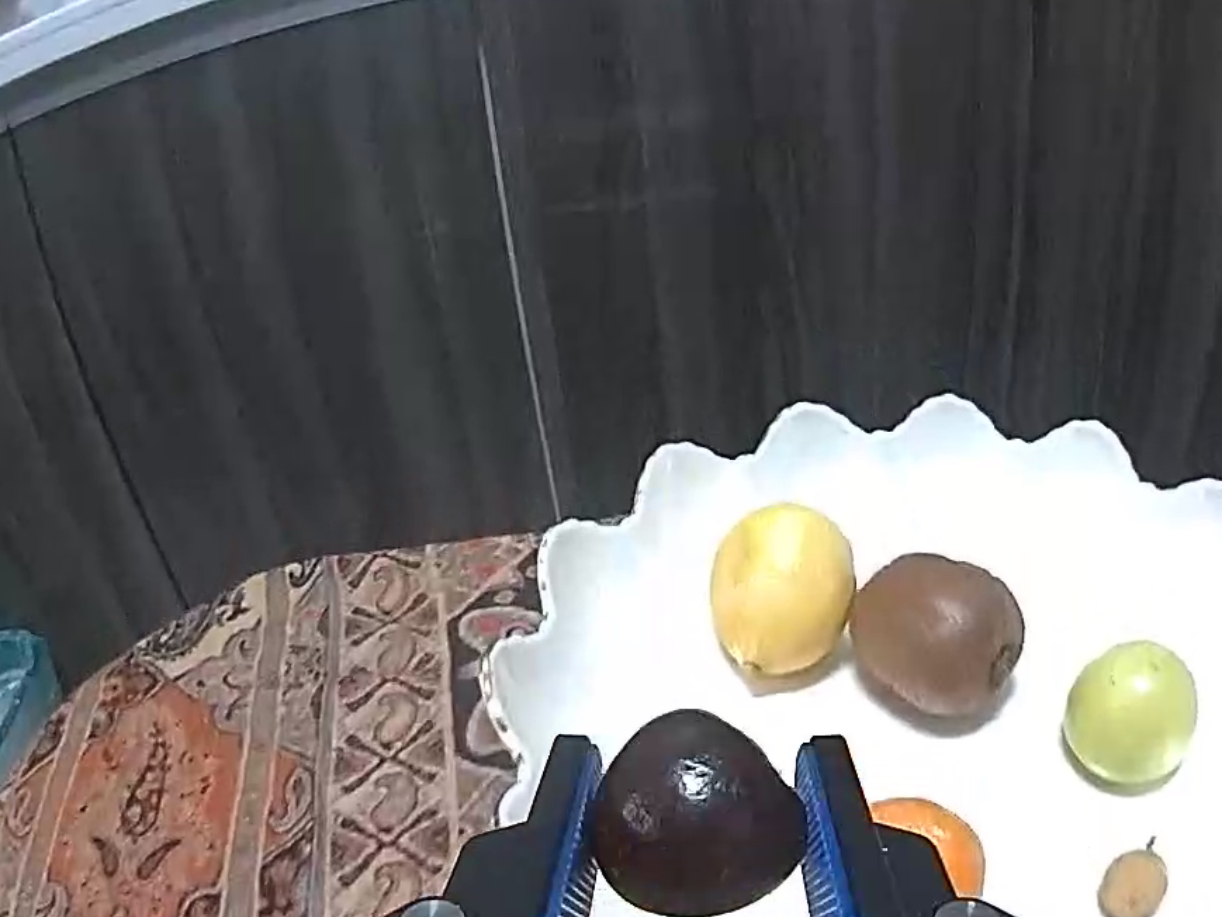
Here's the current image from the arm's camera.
### First claim: the yellow lemon is not nearer the camera than the dark plum. Second claim: the dark plum is not nearer the camera than the yellow lemon. Which is accurate, the first claim or the second claim?
The first claim

### In a re-render with exponential distance fog, which would show weaker contrast, the yellow lemon or the dark plum?
The yellow lemon

### Compared with panning left, does panning the camera right carry more or less chance of the brown kiwi blocking the middle of the view?
More

### If the aim is to nudge the yellow lemon so it ends up further from the green fruit seen at (1128, 715), should the gripper contact the yellow lemon on its right or left side from the camera's perspective?
Right

### To slide the green fruit seen at (1128, 715) away from the brown kiwi, which way do I push it, left or right, from the camera's view?
Right

